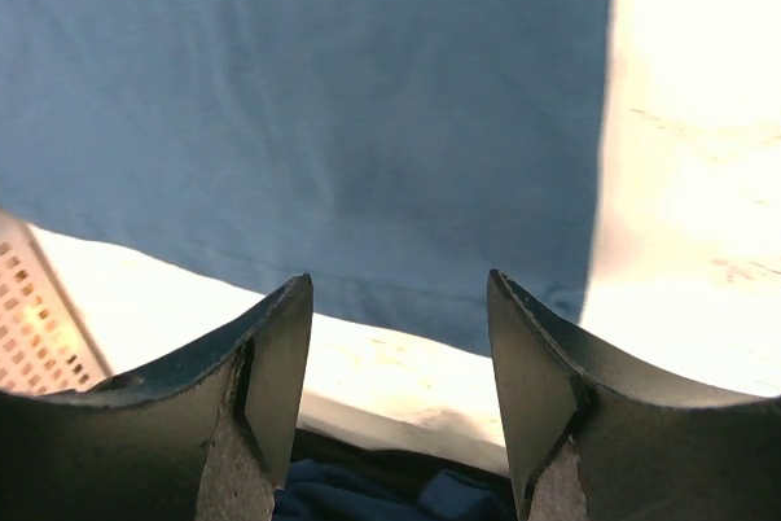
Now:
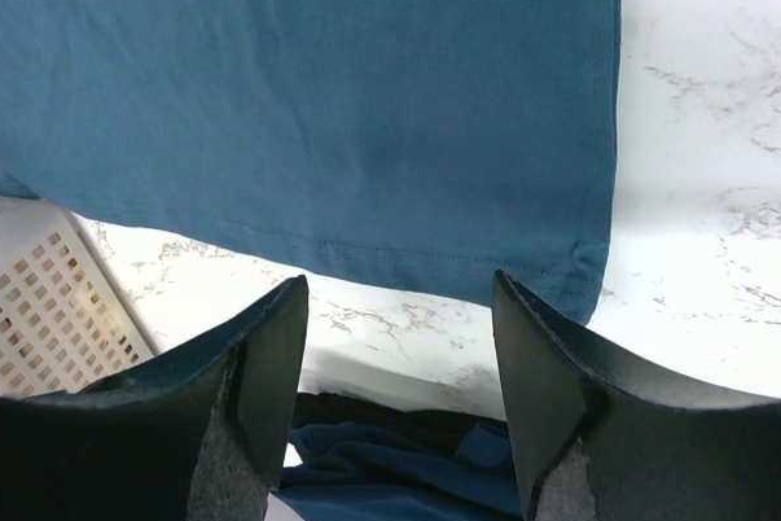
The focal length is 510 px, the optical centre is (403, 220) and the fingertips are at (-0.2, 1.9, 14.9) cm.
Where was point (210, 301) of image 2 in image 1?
[168, 323]
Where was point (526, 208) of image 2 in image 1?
[502, 248]
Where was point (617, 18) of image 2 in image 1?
[605, 56]
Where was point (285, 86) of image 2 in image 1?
[256, 104]
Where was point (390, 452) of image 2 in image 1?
[348, 497]
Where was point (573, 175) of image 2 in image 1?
[553, 217]
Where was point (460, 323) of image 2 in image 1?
[429, 362]
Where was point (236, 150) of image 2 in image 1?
[201, 168]
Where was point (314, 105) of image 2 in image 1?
[285, 126]
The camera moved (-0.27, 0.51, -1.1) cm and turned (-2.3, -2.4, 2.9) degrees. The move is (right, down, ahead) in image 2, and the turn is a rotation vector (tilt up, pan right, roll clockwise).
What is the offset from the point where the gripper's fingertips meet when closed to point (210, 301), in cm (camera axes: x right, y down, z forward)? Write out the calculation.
In image 1: (168, 323)
Lens distortion: small, but there's too little parallax to triangulate reliably
Depth ≈ 33.2 cm
Right of the camera = (x - centre x) * depth / focal length = (210 - 403) * 33.2 / 510 = -12.6 cm
Down from the camera = (y - centre y) * depth / focal length = (301 - 220) * 33.2 / 510 = 5.3 cm
Offset = (right, down, depth) - fingertips = (-12.6, 5.3, 33.2) - (-0.2, 1.9, 14.9) = (-12.4, 3.4, 18.3) cm
Is that point where the fingertips would close? no
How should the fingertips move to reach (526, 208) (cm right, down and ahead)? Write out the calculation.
In image 1: (502, 248)
Lens distortion: small
With the camera's turn undone = (502, 248) rotated by (2.3, 2.4, -2.9) degrees = (525, 222)
Disparity in y = 222 - 208 = 14 px
Pixels from centre = 222 - 220 = 2 px
Depth = (focal length * move down - pixels from centre * move ahead) / disparity = (510 * 0.51 - 2 * (-1.1)) / 14 = (260.1 - (-2.2)) / 14 = 262.3 / 14 = 18.7 cm
Right of the camera = (x - centre x) * depth / focal length = (526 - 403) * 18.7 / 510 = 4.5 cm
Down from the camera = (y - centre y) * depth / focal length = (208 - 220) * 18.7 / 510 = -0.4 cm
Offset = (right, down, depth) - fingertips = (4.5, -0.4, 18.7) - (-0.2, 1.9, 14.9) = (4.7, -2.3, 3.8) cm
Is that point where the fingertips would close? no
